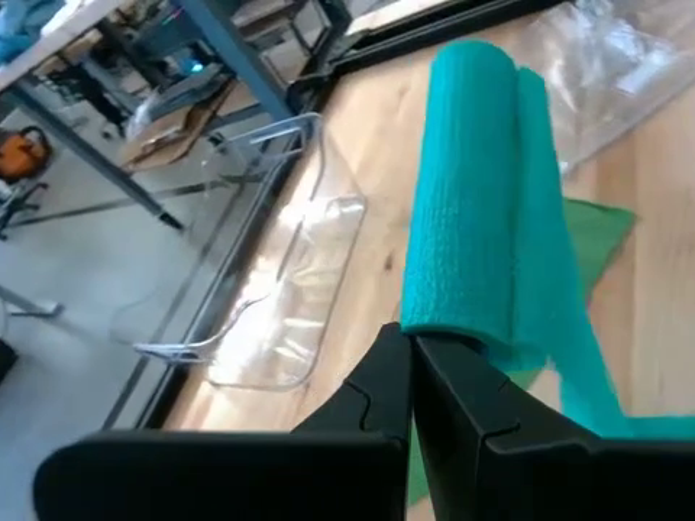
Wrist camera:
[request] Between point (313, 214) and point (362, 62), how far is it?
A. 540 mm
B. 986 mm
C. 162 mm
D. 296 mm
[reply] D
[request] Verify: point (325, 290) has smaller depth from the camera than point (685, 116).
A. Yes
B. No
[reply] B
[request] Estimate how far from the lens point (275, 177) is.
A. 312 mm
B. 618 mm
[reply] B
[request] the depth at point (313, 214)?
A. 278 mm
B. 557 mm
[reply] B
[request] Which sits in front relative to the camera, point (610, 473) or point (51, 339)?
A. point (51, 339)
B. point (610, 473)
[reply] B
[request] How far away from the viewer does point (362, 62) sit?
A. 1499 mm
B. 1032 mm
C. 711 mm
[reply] C
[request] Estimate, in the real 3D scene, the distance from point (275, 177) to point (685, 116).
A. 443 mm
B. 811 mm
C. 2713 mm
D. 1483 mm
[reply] A
